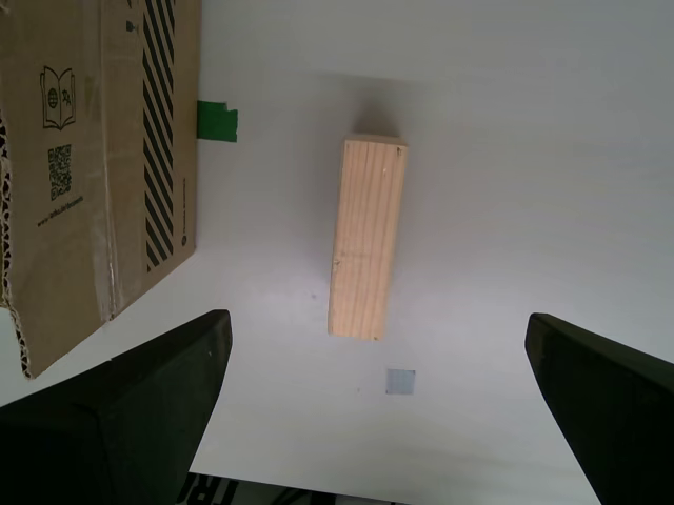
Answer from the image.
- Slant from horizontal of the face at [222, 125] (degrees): 3
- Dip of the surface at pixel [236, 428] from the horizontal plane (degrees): 0
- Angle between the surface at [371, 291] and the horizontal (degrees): 0
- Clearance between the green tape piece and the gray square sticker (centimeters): 22.0
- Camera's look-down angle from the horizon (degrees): 70
